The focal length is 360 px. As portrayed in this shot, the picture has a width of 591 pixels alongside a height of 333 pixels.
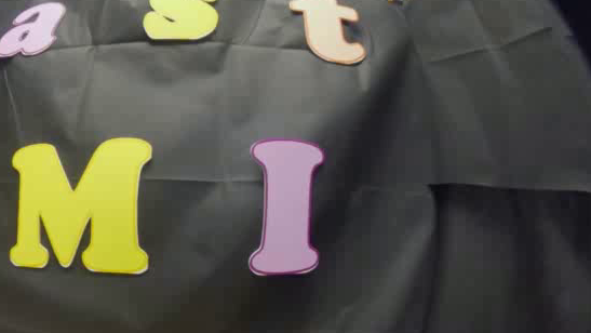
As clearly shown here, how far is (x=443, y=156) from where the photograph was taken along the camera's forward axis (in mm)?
912

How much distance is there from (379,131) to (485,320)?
58.3 centimetres

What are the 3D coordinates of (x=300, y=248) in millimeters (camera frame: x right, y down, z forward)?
(13, 194, 740)

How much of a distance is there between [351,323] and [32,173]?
2.718 feet

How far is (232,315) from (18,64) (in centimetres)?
87.3

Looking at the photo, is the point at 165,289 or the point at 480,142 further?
the point at 480,142

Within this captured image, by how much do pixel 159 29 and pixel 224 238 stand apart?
0.587 m

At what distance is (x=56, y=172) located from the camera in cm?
63.6

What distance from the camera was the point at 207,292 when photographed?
662 mm

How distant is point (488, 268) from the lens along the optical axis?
76.2cm

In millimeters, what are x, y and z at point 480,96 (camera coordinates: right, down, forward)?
(483, -244, 835)

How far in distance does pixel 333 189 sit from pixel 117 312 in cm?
55.7

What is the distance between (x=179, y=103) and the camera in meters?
0.738

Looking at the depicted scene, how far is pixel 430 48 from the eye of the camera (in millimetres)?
965

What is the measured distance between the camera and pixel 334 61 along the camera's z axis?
0.881 m

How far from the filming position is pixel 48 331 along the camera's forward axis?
547 mm

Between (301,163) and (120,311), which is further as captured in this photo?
(301,163)

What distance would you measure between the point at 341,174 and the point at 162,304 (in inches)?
19.89

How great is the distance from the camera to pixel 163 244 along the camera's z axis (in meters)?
0.662

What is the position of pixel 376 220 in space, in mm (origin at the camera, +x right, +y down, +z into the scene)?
(195, 133, 834)
